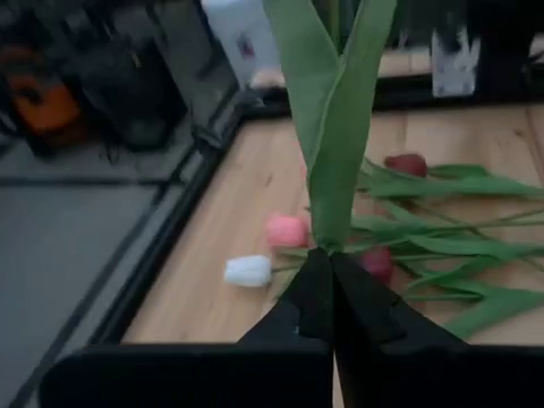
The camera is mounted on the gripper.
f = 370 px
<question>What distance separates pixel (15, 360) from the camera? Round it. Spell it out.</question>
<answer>Five feet</answer>
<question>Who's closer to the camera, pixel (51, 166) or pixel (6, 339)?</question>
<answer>Pixel (6, 339)</answer>
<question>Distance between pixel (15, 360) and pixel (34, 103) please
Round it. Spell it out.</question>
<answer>Five feet</answer>
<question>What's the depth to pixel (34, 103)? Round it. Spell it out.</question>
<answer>Eight feet</answer>
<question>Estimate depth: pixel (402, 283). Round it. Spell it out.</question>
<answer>One foot</answer>
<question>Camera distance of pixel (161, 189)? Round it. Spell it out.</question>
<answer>Seven feet</answer>
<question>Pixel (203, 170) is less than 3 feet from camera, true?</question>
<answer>Yep</answer>
